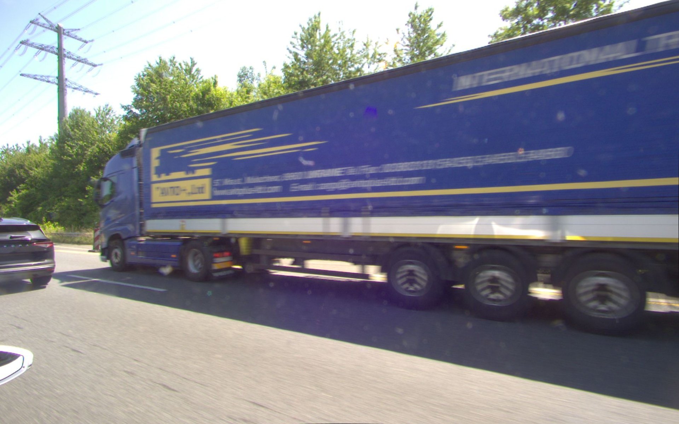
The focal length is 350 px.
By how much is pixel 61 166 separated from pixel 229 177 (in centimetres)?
4622

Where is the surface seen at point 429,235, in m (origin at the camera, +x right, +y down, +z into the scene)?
(1.45, 0.26, 5.57)

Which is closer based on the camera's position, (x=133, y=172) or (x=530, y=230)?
(x=530, y=230)

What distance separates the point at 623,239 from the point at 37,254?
10733 millimetres

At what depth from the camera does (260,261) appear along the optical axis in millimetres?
8814

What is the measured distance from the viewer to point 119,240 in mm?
10845

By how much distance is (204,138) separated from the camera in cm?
851

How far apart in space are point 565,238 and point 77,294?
882 cm

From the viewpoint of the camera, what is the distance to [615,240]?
14.2ft

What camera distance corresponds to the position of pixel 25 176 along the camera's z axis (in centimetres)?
5167

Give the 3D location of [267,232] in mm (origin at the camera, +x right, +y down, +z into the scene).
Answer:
(-1550, 290, 7423)

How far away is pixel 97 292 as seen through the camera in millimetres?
7432

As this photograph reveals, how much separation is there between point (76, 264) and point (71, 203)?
32.0m

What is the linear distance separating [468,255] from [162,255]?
7991 mm

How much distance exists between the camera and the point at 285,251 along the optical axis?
789cm

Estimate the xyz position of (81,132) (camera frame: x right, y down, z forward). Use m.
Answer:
(-30.89, -9.87, 41.55)

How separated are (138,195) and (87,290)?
3.41 m

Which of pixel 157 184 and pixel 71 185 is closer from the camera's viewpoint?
pixel 157 184

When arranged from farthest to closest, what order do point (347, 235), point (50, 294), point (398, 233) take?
point (50, 294) → point (347, 235) → point (398, 233)

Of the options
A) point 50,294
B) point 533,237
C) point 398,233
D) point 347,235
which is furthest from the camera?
point 50,294

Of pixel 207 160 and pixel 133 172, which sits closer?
pixel 207 160

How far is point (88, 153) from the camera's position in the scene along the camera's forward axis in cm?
4241

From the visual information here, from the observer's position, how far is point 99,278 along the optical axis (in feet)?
30.4
